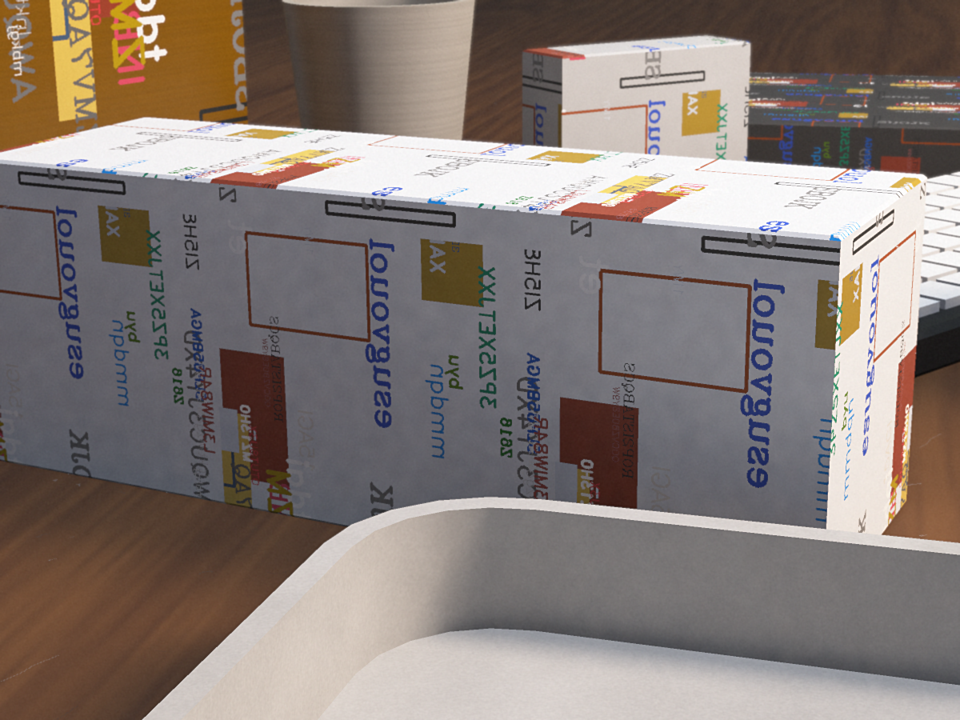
**How far is the box at (458, 324) away from the surface at (569, 652)?**
7.6 cm

**What distance is the surface at (734, 295) from the camera at?**
32.5 cm

**I'd like the distance from the camera to the box at (458, 324).**
35.5 cm

**Would the surface at (505, 266) be more than 80 cm from the camera in this shot?**
no

**From where the camera stands, is the surface at (443, 56) or the surface at (754, 512) closer?**
the surface at (754, 512)

